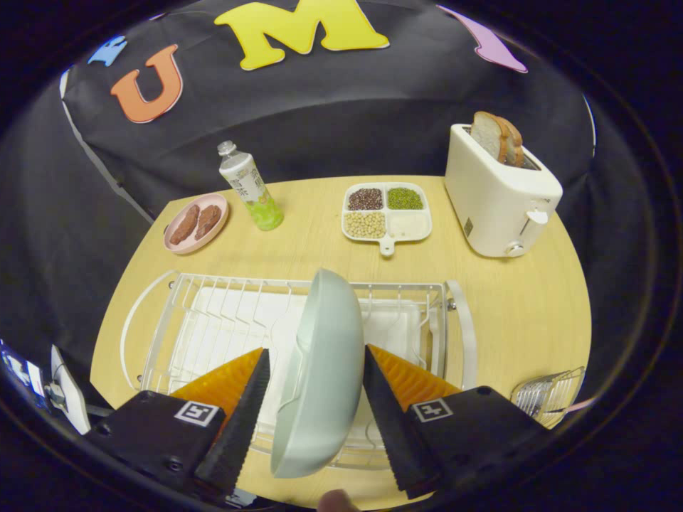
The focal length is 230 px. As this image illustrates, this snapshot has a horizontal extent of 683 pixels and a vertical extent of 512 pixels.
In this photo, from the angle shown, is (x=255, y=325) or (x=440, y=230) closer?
(x=255, y=325)

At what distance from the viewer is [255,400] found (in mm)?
90

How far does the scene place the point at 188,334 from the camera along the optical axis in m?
0.325

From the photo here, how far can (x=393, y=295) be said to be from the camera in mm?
340

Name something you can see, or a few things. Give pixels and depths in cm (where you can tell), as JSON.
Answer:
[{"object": "white wire dish rack", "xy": [193, 319]}, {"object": "small bottle", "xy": [250, 187], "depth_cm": 37.4}, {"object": "pale green plate", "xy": [323, 370]}, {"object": "pink dish", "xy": [197, 222], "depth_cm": 54.2}, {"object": "white divided tray", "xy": [386, 211], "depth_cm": 46.3}, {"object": "light wooden table", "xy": [528, 305]}]

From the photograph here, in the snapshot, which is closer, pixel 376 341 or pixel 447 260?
pixel 376 341

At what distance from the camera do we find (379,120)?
0.474 metres

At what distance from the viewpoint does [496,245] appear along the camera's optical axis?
325 millimetres

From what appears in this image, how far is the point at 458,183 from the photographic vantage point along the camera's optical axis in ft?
1.249

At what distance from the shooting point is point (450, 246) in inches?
15.71

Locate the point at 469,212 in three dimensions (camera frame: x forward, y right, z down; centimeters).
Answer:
(34.8, 22.5, -8.7)

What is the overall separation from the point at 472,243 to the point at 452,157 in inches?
7.77

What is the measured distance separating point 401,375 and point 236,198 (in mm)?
664

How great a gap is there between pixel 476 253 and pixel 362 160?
41.2 centimetres

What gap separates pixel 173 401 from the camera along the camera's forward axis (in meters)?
0.055

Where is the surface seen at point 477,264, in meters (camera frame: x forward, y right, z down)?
(0.364, 0.250, 0.016)

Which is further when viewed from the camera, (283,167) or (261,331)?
(283,167)

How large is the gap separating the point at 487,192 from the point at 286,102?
0.506 meters
